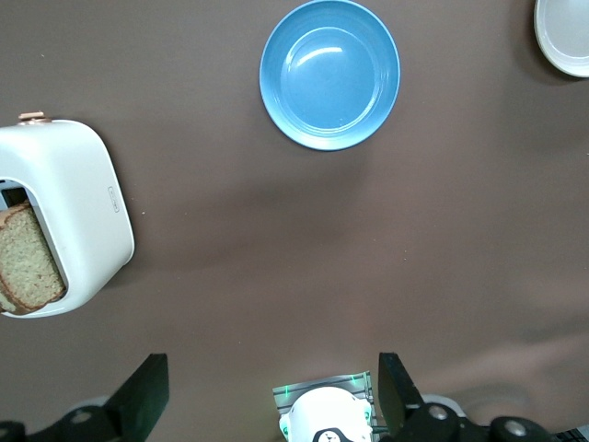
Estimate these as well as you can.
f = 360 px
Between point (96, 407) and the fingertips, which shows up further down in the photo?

In the photo, point (96, 407) appears further down.

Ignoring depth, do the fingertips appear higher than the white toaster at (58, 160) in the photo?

No.

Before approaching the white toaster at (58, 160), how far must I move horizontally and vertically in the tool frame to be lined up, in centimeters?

Move the gripper 26.2 centimeters left and 11.4 centimeters up.

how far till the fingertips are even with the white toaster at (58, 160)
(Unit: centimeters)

The white toaster at (58, 160): 24.7 centimeters.

